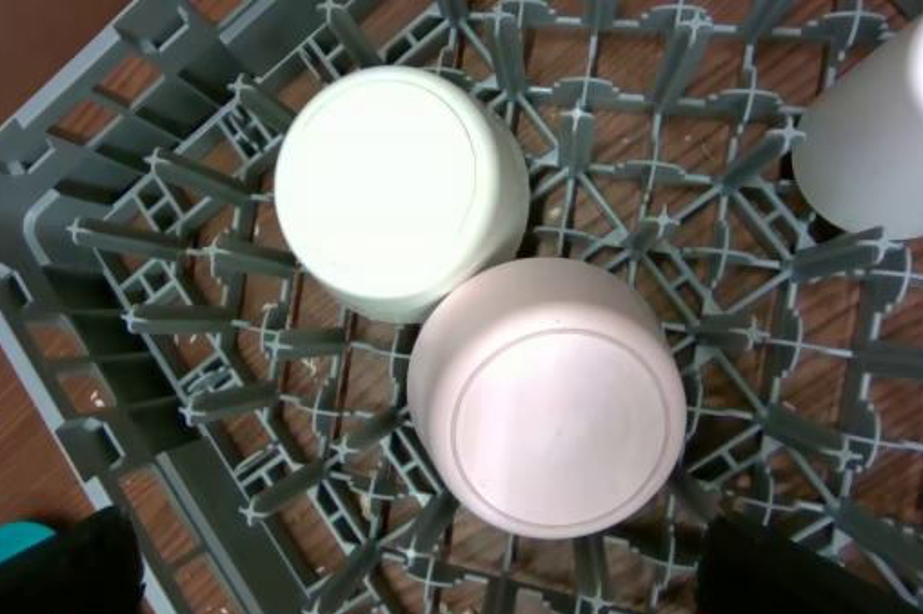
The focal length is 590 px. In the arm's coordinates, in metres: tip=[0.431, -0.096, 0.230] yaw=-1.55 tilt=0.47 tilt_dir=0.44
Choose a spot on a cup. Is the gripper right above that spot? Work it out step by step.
Cup: pixel (545, 396)
Where the gripper would land: (488, 418)
Gap right in the picture ~ 0.021 m
Gap up in the picture ~ 0.009 m
Picture right, in the arm's axes = (cos(yaw), sin(yaw)) = (cos(-1.55), sin(-1.55)) = (0.021, -1.000)
Picture up, in the arm's axes = (-sin(yaw), cos(yaw)) = (1.000, 0.021)
Move = gap right * picture right + gap up * picture up = 0.021 * (0.021, -1.000) + 0.009 * (1.000, 0.021) = (0.009, -0.021) m
Goal = tip + move = (0.431, -0.096) + (0.009, -0.021) = (0.440, -0.117) m
Length of the move = sqrt(0.009**2 + (-0.021)**2) = 0.023 m
Lined up (within 0.02 m)? 0.023 >= 0.02, so no
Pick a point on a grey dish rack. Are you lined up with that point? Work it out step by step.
Grey dish rack: pixel (115, 238)
Where the gripper would land: (488, 418)
Gap right in the picture ~ -0.190 m
Gap up in the picture ~ 0.077 m
Picture right, in the arm's axes = (cos(yaw), sin(yaw)) = (cos(-1.55), sin(-1.55)) = (0.021, -1.000)
Picture up, in the arm's axes = (-sin(yaw), cos(yaw)) = (1.000, 0.021)
Move = gap right * picture right + gap up * picture up = -0.190 * (0.021, -1.000) + 0.077 * (1.000, 0.021) = (0.073, 0.192) m
Goal = tip + move = (0.431, -0.096) + (0.073, 0.192) = (0.504, 0.096) m
Length of the move = sqrt(0.073**2 + 0.192**2) = 0.205 m
Lined up (within 0.02 m)? 0.205 >= 0.02, so no
